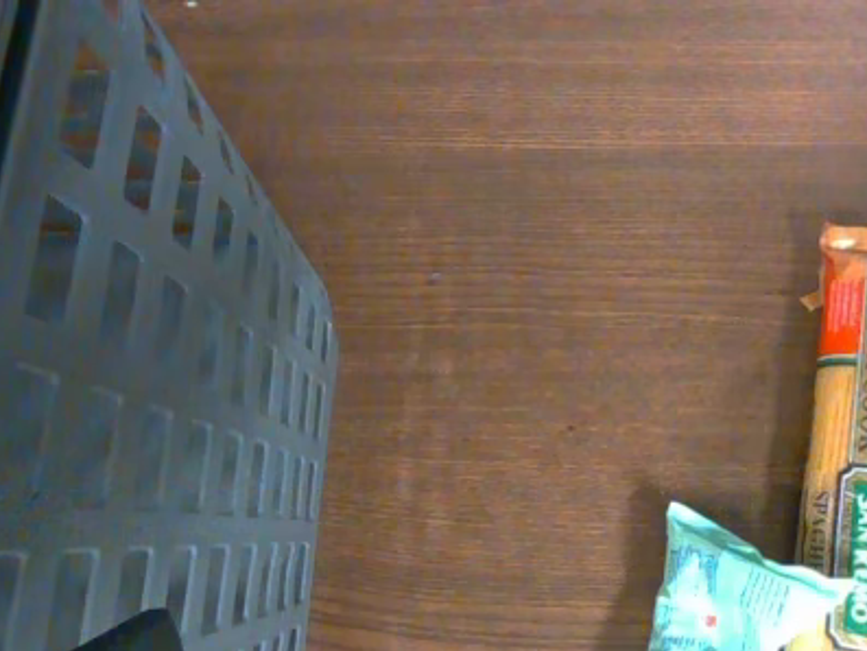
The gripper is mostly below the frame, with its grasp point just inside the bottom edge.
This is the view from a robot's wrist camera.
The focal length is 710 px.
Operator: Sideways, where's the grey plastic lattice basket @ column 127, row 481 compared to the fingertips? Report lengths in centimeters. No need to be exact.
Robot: Something like 10 centimeters left.
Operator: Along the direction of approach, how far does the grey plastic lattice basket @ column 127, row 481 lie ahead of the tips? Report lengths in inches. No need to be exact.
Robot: About 3 inches along the axis.
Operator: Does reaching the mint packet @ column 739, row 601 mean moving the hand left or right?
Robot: Right, that's it.
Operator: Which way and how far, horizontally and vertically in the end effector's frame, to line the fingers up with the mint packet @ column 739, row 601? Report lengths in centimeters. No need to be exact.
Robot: Go 9 centimeters right and 14 centimeters down.
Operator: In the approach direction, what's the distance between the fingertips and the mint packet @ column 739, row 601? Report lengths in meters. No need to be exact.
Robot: 0.17 meters more.
